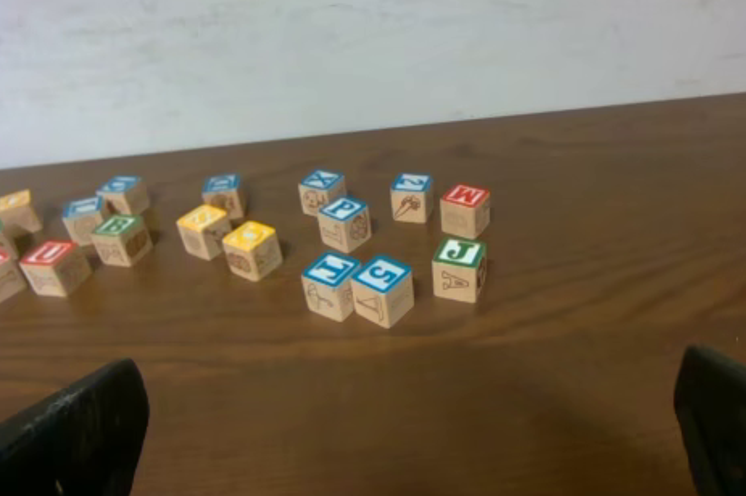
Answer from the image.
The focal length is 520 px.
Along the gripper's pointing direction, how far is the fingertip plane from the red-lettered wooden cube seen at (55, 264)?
~0.256 metres
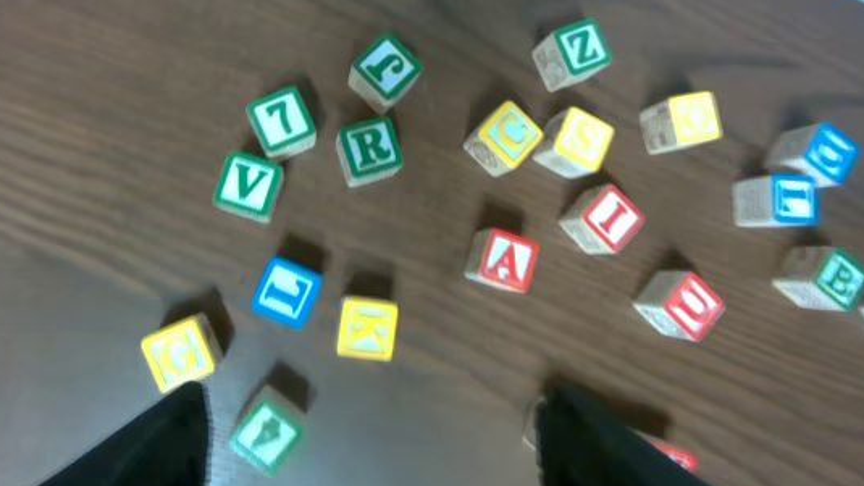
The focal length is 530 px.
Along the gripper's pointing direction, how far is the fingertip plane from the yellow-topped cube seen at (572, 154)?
~0.222 metres
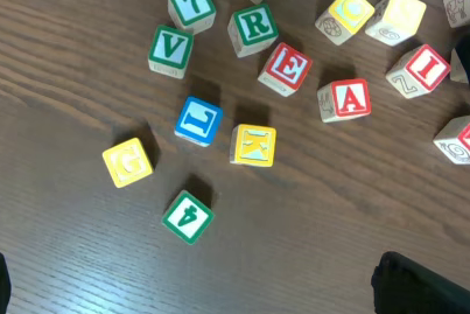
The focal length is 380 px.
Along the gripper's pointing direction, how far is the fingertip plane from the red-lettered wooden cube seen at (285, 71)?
~0.223 metres
